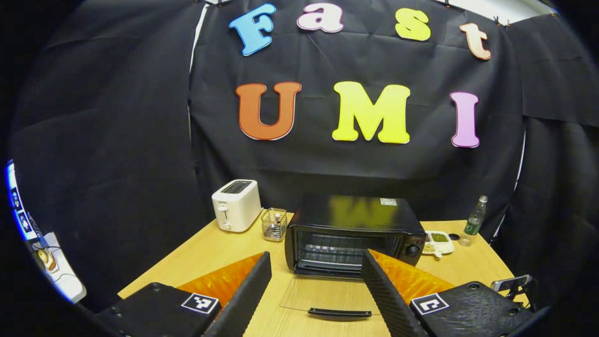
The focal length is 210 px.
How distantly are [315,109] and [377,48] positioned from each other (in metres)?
0.43

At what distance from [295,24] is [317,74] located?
1.058ft

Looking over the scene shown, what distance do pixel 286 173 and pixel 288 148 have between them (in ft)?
0.41

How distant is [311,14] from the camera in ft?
2.31

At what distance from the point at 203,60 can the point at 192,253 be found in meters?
0.94

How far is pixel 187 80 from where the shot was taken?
2.604 feet

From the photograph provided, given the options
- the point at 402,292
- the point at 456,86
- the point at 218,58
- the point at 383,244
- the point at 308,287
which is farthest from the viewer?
the point at 218,58

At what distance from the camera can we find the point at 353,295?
39.8cm

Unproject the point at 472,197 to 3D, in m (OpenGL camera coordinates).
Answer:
(0.845, -0.168, -0.742)

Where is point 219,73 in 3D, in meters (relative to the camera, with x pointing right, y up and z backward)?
(-0.395, 0.504, -0.833)

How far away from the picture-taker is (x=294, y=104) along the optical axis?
84.5 centimetres

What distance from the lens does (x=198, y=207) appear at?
3.173 ft

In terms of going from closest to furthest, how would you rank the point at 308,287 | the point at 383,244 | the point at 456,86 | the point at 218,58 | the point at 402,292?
the point at 402,292 → the point at 308,287 → the point at 383,244 → the point at 456,86 → the point at 218,58

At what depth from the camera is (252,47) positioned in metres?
0.79

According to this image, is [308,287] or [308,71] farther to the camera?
[308,71]

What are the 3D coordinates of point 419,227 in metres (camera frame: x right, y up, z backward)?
(0.270, -0.156, -0.394)

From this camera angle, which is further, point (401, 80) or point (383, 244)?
point (401, 80)

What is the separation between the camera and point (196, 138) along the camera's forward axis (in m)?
0.91

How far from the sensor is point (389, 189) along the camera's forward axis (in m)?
0.83

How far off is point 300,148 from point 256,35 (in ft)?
2.19

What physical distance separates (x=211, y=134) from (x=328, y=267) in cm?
79.5

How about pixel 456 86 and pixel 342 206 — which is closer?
pixel 342 206

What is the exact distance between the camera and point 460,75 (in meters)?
0.63
